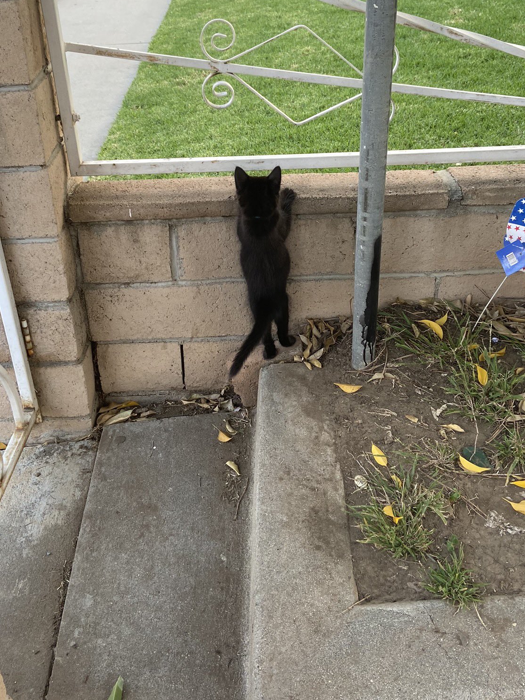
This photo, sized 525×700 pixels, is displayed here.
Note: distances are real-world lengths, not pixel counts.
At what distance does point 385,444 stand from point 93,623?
3.57ft

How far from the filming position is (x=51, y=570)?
7.72 ft

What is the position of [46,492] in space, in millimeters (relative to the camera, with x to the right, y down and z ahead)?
(-831, 542, 2634)

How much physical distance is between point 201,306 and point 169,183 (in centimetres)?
52

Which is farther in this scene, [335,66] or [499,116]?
[335,66]

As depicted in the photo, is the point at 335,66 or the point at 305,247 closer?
the point at 305,247

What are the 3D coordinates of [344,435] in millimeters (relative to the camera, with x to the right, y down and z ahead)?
(283, 291, 2341)

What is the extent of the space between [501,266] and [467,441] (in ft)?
2.71

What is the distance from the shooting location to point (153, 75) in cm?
461

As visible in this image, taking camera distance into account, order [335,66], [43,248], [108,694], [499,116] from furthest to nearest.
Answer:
[335,66], [499,116], [43,248], [108,694]

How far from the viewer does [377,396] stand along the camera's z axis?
2474 millimetres

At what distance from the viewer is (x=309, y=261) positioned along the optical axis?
2.70 meters

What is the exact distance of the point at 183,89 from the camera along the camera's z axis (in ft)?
13.9

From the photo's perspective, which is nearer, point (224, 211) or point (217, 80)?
point (224, 211)

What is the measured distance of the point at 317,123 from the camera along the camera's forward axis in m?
3.55

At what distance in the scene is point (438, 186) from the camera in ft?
8.37

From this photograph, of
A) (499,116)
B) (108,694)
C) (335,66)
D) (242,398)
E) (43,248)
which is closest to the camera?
(108,694)

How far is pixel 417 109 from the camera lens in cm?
366

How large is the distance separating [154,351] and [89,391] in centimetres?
32

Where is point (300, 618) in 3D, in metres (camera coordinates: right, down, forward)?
(0.10, 0.71, 1.84)

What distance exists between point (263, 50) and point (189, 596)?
12.2ft

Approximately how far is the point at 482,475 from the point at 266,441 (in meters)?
0.71

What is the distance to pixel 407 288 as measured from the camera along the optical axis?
2.81 meters
